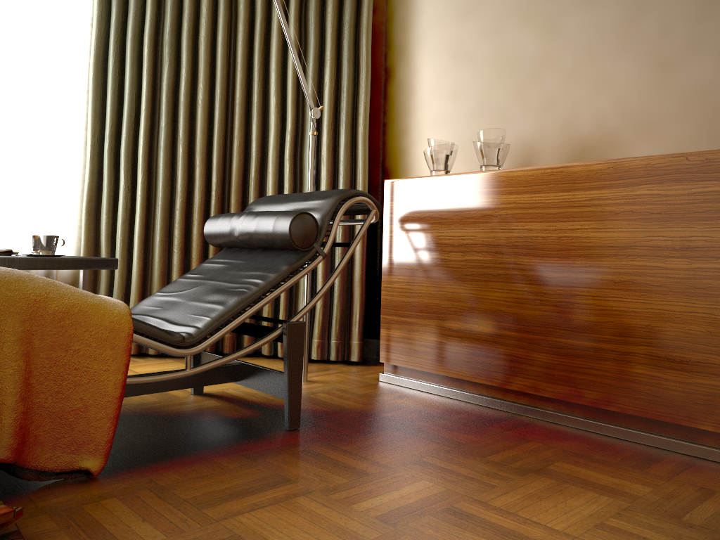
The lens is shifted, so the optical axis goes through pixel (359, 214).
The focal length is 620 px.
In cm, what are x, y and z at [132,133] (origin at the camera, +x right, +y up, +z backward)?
(-119, 42, -326)

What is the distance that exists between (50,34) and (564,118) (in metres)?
2.61

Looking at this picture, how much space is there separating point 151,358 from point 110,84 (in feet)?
4.74

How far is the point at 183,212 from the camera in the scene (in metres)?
3.22

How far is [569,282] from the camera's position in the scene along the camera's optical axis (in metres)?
2.12

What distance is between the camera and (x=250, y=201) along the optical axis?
3289mm

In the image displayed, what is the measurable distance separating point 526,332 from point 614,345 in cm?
32

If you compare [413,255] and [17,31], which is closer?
[413,255]

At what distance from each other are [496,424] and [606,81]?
1.43m

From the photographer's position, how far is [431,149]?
2.72 meters

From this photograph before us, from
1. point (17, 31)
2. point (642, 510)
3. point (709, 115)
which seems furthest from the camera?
point (17, 31)

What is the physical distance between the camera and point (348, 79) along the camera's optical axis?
325 cm

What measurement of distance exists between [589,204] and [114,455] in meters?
1.64

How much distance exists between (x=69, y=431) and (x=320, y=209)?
103cm

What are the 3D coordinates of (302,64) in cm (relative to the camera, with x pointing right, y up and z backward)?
(-31, 81, -336)

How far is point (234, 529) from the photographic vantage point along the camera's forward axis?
126 centimetres

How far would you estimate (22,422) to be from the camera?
4.60 feet

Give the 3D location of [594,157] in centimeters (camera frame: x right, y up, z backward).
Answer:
(96, 23, -254)

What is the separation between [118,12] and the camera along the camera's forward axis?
329cm

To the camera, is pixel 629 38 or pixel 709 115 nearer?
pixel 709 115

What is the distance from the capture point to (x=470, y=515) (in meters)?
1.36

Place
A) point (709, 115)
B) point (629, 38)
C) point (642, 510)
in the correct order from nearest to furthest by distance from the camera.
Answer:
point (642, 510), point (709, 115), point (629, 38)

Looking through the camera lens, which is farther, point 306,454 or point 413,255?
point 413,255
